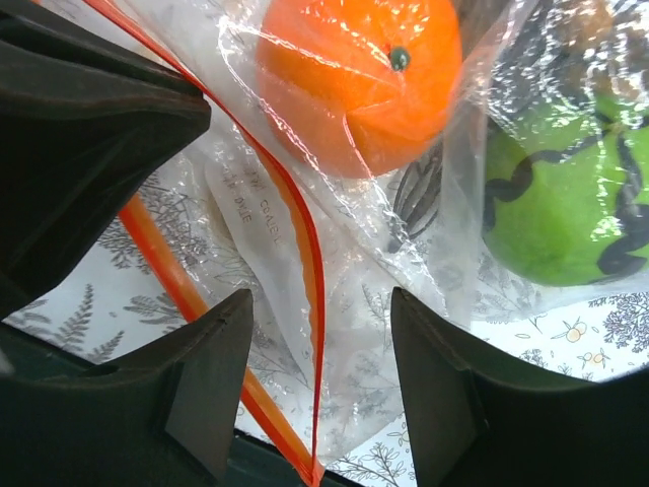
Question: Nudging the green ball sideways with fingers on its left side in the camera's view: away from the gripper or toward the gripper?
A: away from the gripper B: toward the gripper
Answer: A

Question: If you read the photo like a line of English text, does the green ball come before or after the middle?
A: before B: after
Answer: B

